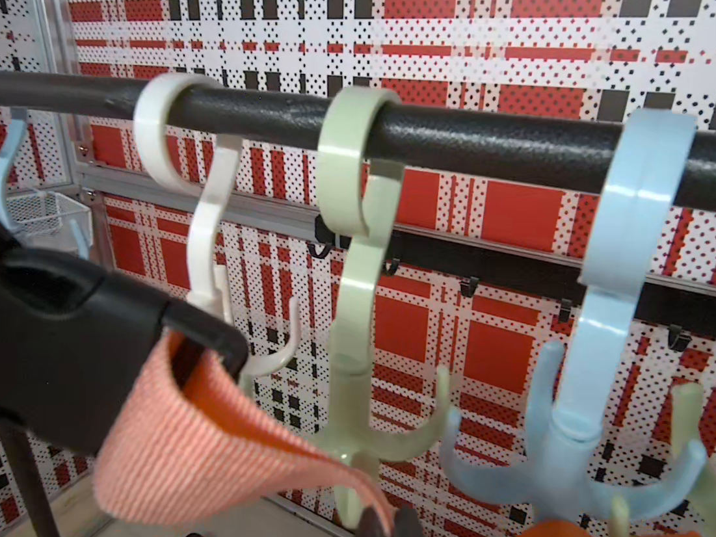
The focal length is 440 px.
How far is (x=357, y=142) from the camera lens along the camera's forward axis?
0.124 metres

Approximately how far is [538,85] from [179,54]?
0.416 metres

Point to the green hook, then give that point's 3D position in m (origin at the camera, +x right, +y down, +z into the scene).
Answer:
(356, 211), at (0.000, -0.016, 0.132)

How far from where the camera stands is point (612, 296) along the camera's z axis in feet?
0.369

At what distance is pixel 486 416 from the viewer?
49.8 centimetres

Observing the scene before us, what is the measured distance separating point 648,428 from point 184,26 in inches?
25.28

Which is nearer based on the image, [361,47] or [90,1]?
[361,47]

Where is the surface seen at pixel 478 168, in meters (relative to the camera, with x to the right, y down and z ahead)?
(0.034, -0.026, 0.120)

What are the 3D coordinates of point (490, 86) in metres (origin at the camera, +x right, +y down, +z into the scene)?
(0.117, -0.147, 0.384)

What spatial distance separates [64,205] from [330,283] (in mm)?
403

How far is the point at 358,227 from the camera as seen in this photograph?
0.447ft

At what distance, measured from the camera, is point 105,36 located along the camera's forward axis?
1.958ft

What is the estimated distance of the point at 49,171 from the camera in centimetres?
66.0

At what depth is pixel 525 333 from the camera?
440 millimetres

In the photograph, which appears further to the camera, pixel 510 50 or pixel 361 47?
pixel 361 47

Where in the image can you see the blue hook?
(617, 243)

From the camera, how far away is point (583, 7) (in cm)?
33.6

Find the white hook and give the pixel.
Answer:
[191,190]

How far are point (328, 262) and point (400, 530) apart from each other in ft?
1.501

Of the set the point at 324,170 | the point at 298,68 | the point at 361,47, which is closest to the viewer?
the point at 324,170
